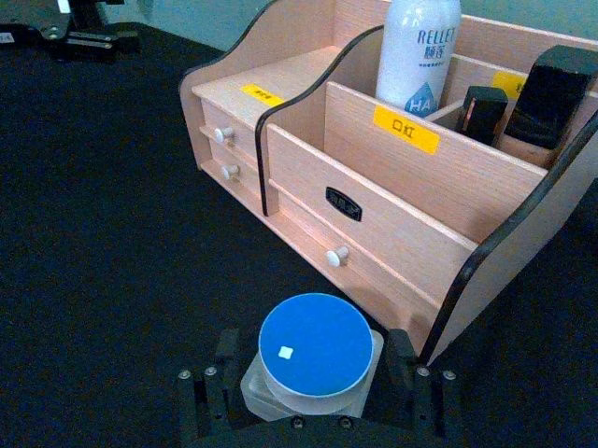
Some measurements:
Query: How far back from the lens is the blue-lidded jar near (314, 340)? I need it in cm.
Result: 17.0 cm.
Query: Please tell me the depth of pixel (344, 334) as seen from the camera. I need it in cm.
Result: 17.2 cm.
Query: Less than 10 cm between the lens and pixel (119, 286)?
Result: Nope.
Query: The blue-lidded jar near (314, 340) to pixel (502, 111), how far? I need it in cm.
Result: 16.3 cm.
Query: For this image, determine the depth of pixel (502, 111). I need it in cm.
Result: 20.5 cm.
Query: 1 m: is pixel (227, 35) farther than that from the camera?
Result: Nope.
